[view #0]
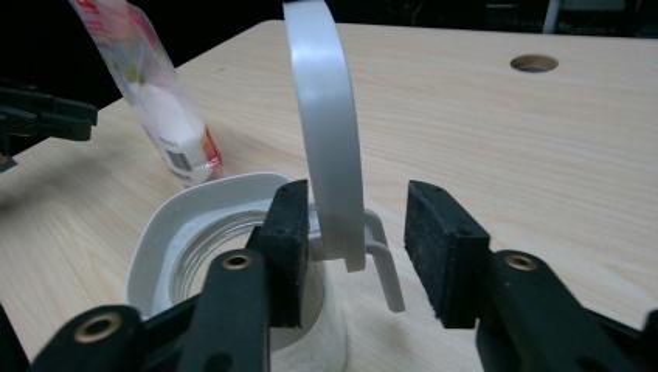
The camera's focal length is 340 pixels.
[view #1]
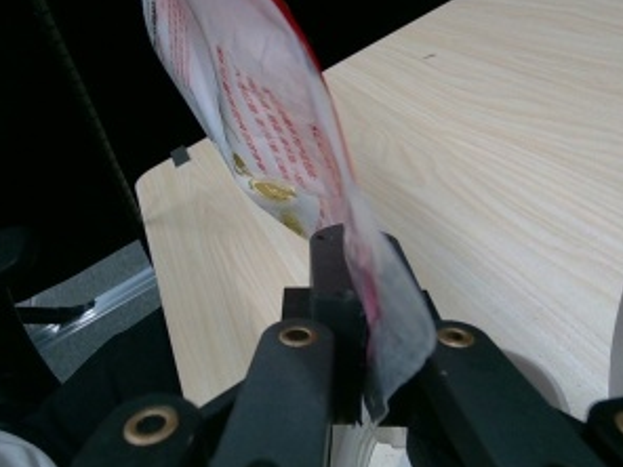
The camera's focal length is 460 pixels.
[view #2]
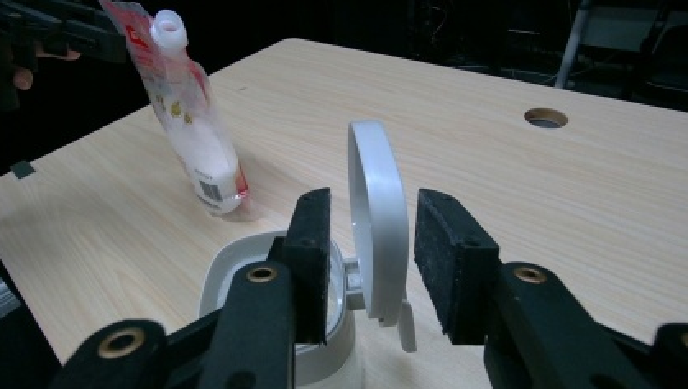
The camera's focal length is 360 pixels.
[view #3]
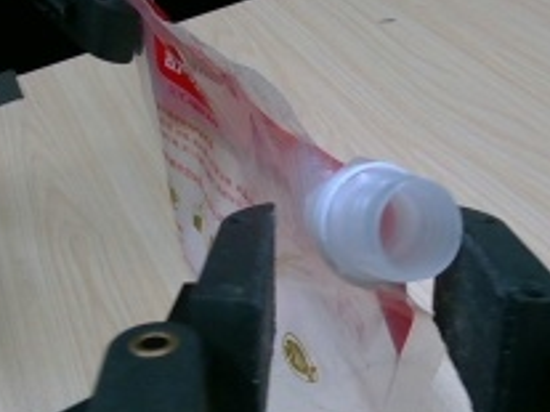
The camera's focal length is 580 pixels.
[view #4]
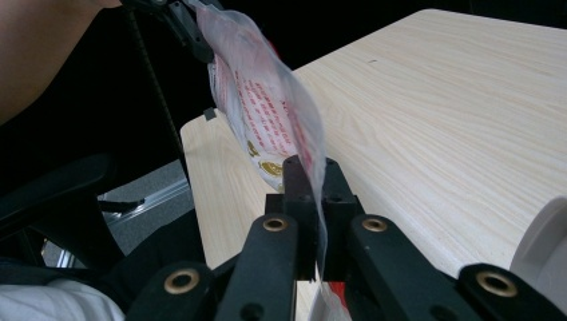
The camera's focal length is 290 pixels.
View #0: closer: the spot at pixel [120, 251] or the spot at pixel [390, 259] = The spot at pixel [390, 259].
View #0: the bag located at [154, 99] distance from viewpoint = 266 millimetres.
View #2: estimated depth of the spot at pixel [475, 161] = 396 millimetres.
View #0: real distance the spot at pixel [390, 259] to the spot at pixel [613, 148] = 250 millimetres.
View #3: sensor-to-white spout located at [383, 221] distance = 81 millimetres.
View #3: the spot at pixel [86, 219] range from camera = 372 millimetres.
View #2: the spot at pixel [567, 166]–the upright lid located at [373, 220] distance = 344 millimetres.
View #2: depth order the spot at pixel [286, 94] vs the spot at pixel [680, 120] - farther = The spot at pixel [286, 94].
